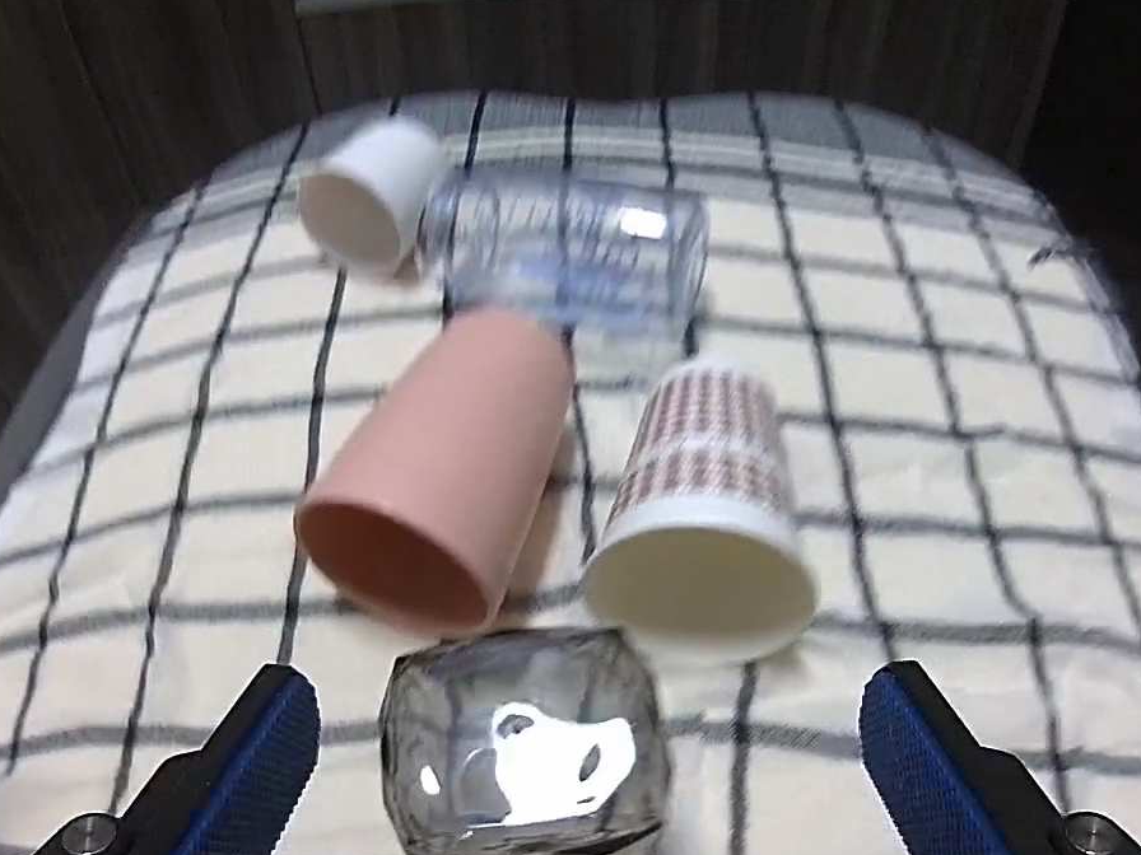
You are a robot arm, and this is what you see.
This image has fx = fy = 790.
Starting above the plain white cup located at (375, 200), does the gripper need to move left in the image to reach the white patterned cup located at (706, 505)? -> no
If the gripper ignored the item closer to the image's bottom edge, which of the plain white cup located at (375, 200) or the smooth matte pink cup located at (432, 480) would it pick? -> the plain white cup
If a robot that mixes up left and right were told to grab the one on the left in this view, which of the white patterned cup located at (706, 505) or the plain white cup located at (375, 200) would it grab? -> the white patterned cup
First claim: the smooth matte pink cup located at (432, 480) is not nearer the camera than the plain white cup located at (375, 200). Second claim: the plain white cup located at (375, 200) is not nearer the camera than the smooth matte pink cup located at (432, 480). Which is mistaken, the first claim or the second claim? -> the first claim
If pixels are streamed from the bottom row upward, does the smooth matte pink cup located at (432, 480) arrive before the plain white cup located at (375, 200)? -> yes
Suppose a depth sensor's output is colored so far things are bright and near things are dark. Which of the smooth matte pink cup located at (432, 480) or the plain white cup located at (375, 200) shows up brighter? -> the plain white cup
